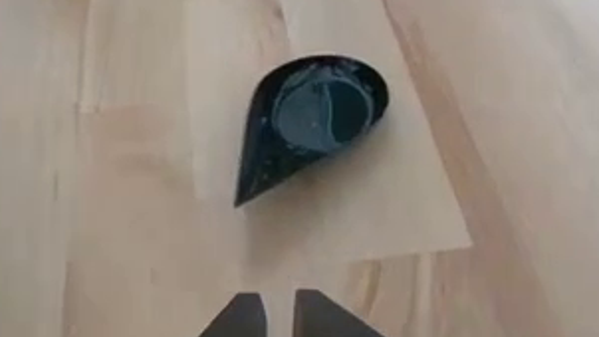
Which object, the surface at (x=84, y=135) or the surface at (x=324, y=14), has more distance to the camera?
the surface at (x=324, y=14)
Estimate the distance from the camera to the surface at (x=371, y=223).
0.226 meters
Is the surface at (x=46, y=308) at less than 0.14 meters from the camera? Yes or no?
no
depth from camera for the surface at (x=467, y=179)
0.238 meters
I need the actual distance from the surface at (x=84, y=135) to the surface at (x=324, y=14), not the on-screen one.
0.122 meters
Estimate the distance from the camera to the surface at (x=30, y=189).
0.238 meters
Tell me how far into the scene the surface at (x=477, y=163) sits, measured from the camera.
0.243 meters
Find the real distance, not the image one, between the surface at (x=467, y=179) and the surface at (x=46, y=308).
0.153 meters
